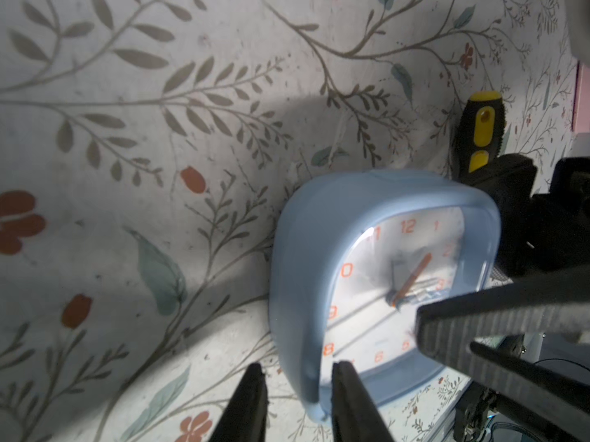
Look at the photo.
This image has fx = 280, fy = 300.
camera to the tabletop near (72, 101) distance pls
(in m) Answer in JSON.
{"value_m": 0.069}
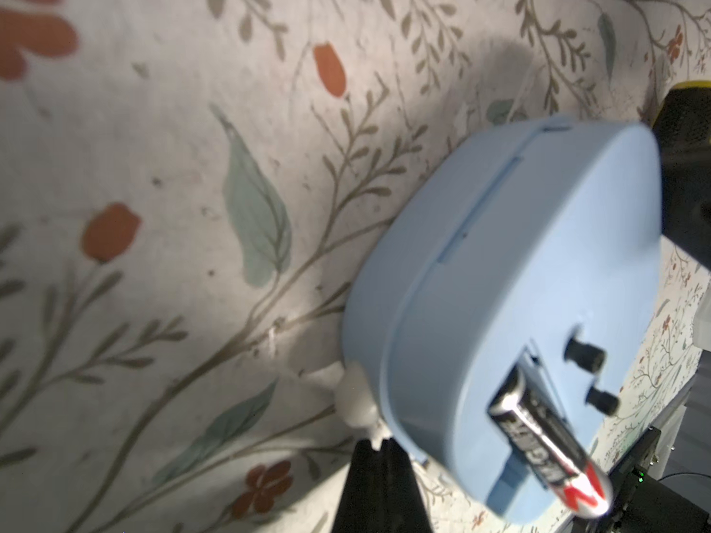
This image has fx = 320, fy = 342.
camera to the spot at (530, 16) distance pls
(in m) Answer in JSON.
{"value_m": 0.092}
